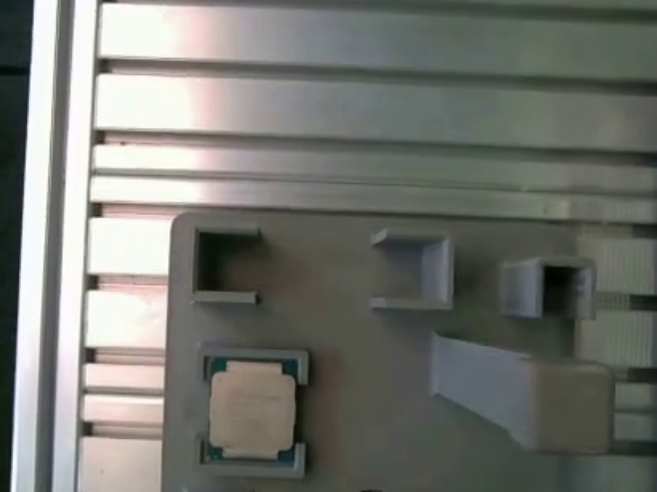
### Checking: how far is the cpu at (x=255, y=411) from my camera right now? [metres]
Roughly 0.317m.

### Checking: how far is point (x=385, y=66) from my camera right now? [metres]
Roughly 0.361m.

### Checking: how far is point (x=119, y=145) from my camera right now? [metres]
Roughly 0.344m.

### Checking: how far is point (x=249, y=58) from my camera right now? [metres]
Roughly 0.354m.

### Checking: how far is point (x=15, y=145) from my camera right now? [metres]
Roughly 1.171m.

